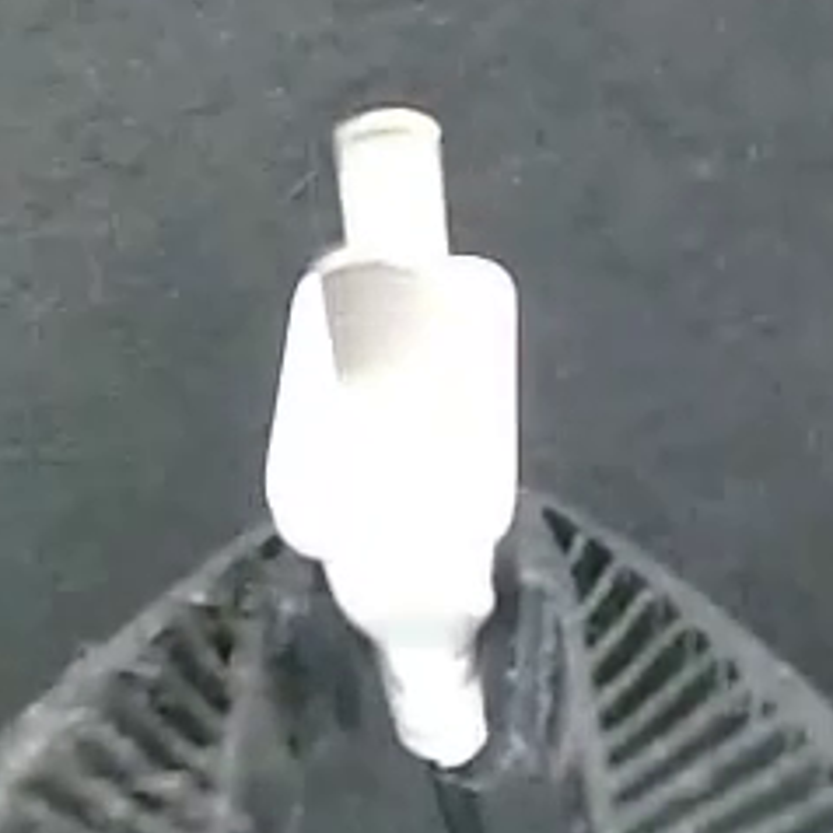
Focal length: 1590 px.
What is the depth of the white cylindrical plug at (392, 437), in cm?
12.6
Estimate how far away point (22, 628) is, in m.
0.212
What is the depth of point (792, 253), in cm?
23.3
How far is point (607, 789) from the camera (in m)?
0.098
